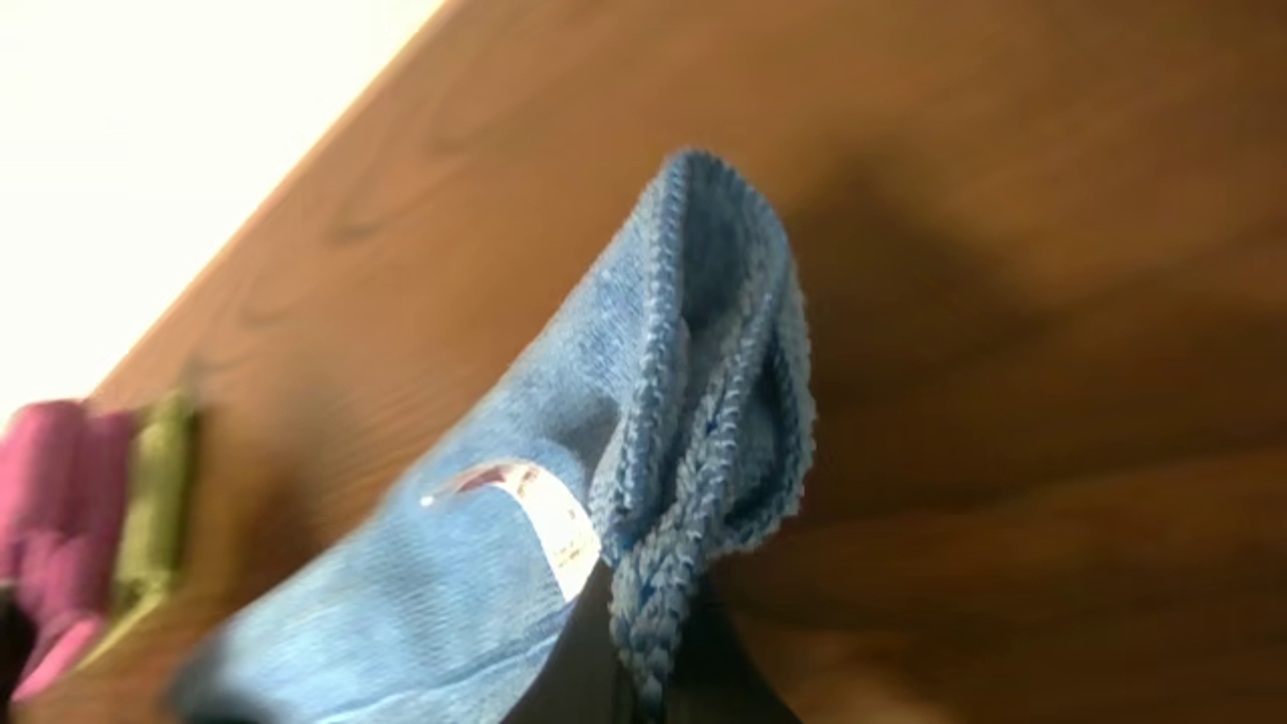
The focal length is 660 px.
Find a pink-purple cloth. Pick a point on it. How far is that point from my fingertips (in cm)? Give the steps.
Where the fingertips would meet: pixel (636, 598), depth ~ 9.5 cm
Pink-purple cloth: pixel (65, 445), depth ~ 38.2 cm
Forward = object depth - fingertip depth = 38.2 - 9.5 = 28.7 cm
Right of the fingertips ~ -33.8 cm
Down from the fingertips ~ 1.6 cm
Total distance = sqrt(forward**2 + right**2 + down**2) = sqrt(28.7**2 + (-33.8)**2 + 1.6**2) = 44.4 cm
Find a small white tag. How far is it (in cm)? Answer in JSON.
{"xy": [556, 513], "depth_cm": 16.7}
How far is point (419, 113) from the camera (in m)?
0.33
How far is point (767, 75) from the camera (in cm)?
17.5
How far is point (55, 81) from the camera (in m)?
0.42
